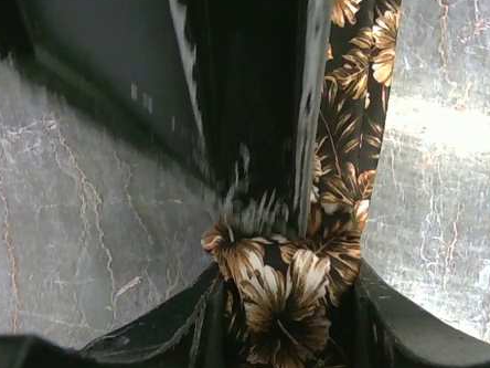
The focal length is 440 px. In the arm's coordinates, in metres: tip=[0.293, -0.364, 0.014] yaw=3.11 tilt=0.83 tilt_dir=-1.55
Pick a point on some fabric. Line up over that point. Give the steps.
Fabric: pixel (290, 298)
Where the gripper would land: (290, 260)
Offset right in the picture ≈ 0.002 m
Offset up in the picture ≈ -0.004 m
Picture right, in the arm's axes = (cos(yaw), sin(yaw)) = (cos(3.11), sin(3.11)) = (-1.000, 0.032)
Picture up, in the arm's axes = (-sin(yaw), cos(yaw)) = (-0.032, -1.000)
Move = offset right × picture right + offset up × picture up = 0.002 × (-1.000, 0.032) + (-0.004) × (-0.032, -1.000) = (-0.002, 0.004) m
Target = tip + move = (0.293, -0.364) + (-0.002, 0.004) = (0.291, -0.360) m
Distance to move = √((-0.002)² + 0.004²) = 0.004 m
Lined up to begin with (within 0.02 m)? 0.004 < 0.02, so yes
